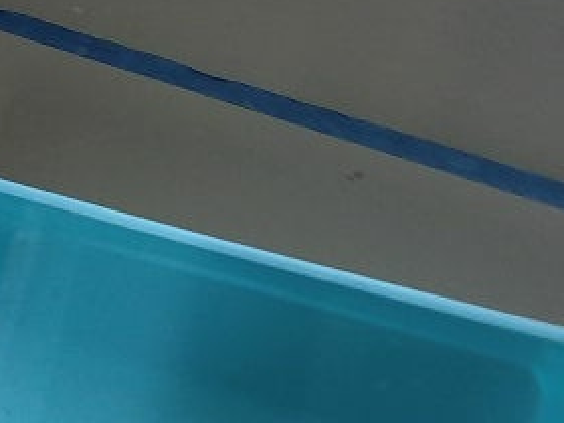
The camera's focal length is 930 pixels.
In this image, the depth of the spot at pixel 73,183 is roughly 380 mm.
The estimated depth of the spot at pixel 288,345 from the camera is 365 mm.
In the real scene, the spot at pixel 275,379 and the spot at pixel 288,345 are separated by 14 mm, point to point.
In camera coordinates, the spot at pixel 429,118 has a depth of 369 mm.
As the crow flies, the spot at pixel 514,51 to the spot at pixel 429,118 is 42 mm.
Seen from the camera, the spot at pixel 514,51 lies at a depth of 368 mm.
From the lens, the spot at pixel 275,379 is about 365 mm away.
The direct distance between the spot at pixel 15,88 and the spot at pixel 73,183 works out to 48 mm.
